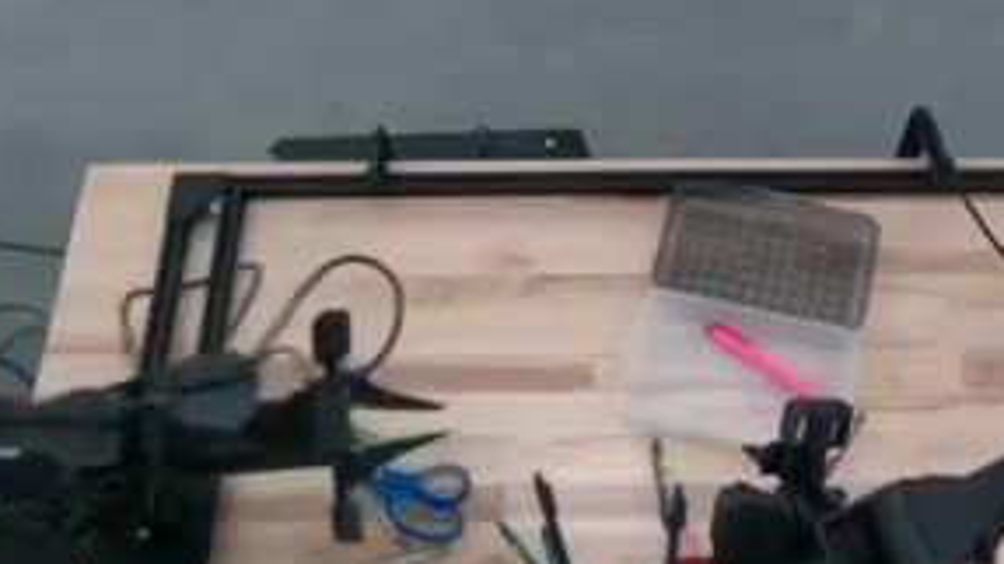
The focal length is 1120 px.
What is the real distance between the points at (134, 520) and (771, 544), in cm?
51.9
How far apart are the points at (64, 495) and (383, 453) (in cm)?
25.3
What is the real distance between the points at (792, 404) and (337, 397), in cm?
33.8
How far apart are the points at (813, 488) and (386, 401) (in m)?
0.346
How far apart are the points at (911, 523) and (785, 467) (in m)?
0.156
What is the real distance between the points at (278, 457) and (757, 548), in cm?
37.0
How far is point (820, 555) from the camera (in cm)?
75.4
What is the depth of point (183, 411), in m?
0.769
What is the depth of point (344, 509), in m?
0.863
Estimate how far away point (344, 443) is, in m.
0.824
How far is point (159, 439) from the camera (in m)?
0.808
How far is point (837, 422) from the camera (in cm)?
84.3
